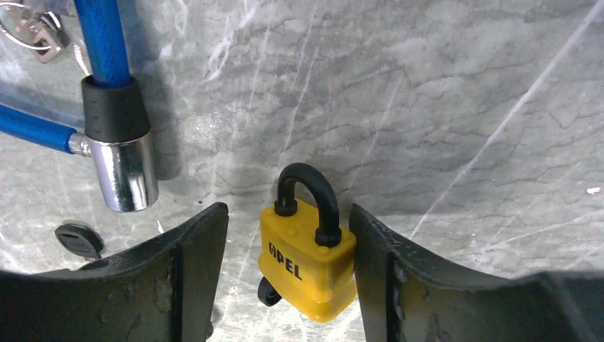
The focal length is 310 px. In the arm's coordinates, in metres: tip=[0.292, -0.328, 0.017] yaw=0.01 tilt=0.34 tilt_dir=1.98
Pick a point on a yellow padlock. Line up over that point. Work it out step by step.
Yellow padlock: pixel (307, 253)
Going straight down, the gripper lands at: (288, 208)
Gap right in the picture ≈ 0.013 m
Gap up in the picture ≈ 0.005 m (measured in the arm's xy plane; from this camera angle, the point appears below the landing spot)
Picture right, in the arm's axes = (cos(yaw), sin(yaw)) = (cos(0.01), sin(0.01)) = (1.000, 0.010)
Picture up, in the arm's axes = (-sin(yaw), cos(yaw)) = (-0.010, 1.000)
Move = gap right · picture right + gap up · picture up = 0.013 · (1.000, 0.010) + 0.005 · (-0.010, 1.000) = (0.013, 0.005) m
New position = tip + move = (0.292, -0.328) + (0.013, 0.005) = (0.305, -0.323) m
Distance to move = √(0.013² + 0.005²) = 0.014 m
Lined up before moving (within 0.02 m)? 0.014 < 0.02, so yes
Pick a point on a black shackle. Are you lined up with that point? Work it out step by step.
Black shackle: pixel (298, 172)
Going straight down, the gripper lands at: (288, 208)
Gap right in the picture ≈ 0.007 m
Gap up in the picture ≈ 0.028 m
Picture right, in the arm's axes = (cos(yaw), sin(yaw)) = (cos(0.01), sin(0.01)) = (1.000, 0.010)
Picture up, in the arm's axes = (-sin(yaw), cos(yaw)) = (-0.010, 1.000)
Move = gap right · picture right + gap up · picture up = 0.007 · (1.000, 0.010) + 0.028 · (-0.010, 1.000) = (0.007, 0.028) m
New position = tip + move = (0.292, -0.328) + (0.007, 0.028) = (0.299, -0.300) m
Distance to move = √(0.007² + 0.028²) = 0.029 m
Lined up (within 0.02 m)? 0.029 ≥ 0.02, so no
